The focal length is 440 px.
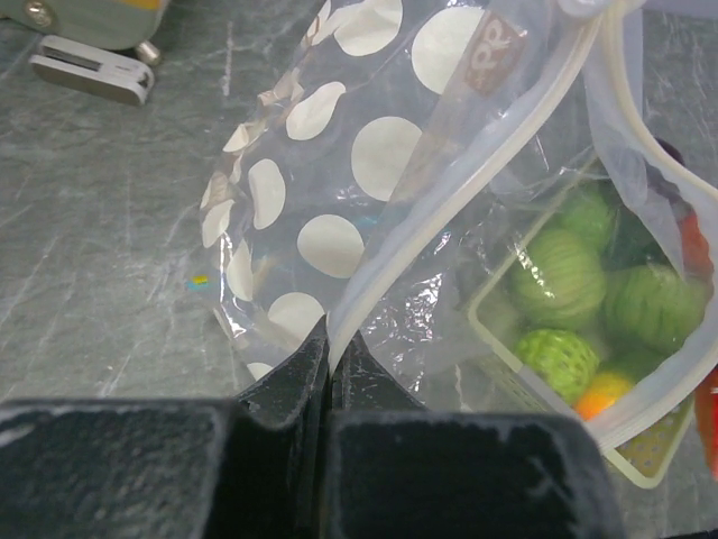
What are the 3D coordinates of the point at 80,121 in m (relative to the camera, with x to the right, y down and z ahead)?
(-0.278, -0.151, 0.434)

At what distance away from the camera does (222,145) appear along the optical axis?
0.46 m

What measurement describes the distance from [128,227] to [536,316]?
390 millimetres

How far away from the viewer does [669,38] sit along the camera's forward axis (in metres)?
0.67

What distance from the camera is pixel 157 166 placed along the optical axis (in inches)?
17.17

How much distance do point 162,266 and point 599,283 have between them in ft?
1.35

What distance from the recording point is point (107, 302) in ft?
1.27

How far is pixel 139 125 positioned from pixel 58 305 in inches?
7.70

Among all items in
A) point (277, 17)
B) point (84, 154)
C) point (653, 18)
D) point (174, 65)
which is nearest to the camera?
point (84, 154)

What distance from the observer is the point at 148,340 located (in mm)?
386

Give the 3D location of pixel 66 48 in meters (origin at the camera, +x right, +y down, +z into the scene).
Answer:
(-0.286, -0.219, 0.426)

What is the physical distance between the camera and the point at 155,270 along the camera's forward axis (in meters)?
0.41

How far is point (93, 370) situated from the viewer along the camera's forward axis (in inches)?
14.55

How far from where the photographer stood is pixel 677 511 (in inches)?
17.17

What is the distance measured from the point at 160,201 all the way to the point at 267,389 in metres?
0.39

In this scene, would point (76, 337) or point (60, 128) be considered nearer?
point (76, 337)
